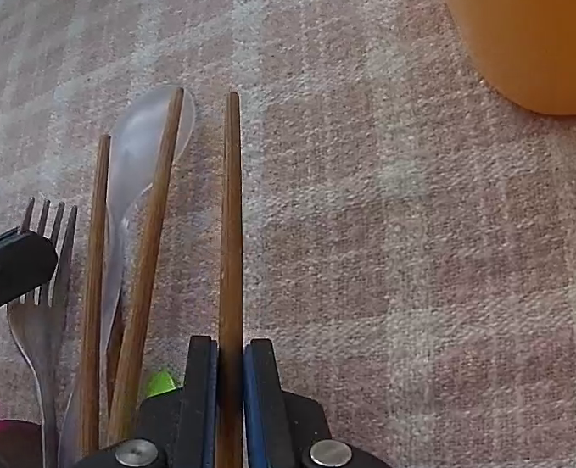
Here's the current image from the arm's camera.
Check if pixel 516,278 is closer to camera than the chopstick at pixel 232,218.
Yes

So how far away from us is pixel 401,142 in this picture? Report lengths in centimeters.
~13.9 centimeters

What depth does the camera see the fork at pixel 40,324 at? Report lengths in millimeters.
~179 millimeters

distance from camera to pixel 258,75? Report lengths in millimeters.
~168 millimeters

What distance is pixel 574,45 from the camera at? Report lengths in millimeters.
~87 millimeters

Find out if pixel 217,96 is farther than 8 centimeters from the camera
Yes

